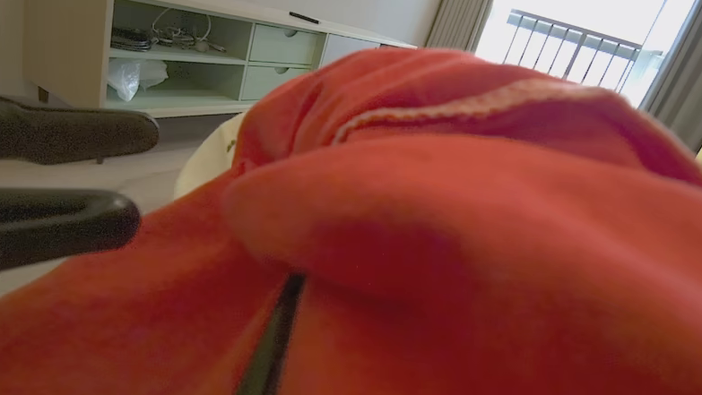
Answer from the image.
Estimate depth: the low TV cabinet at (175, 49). 138.0 cm
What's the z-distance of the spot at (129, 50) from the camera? 121.3 cm
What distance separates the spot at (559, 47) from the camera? 322.3 cm
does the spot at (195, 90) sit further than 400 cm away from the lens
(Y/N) N
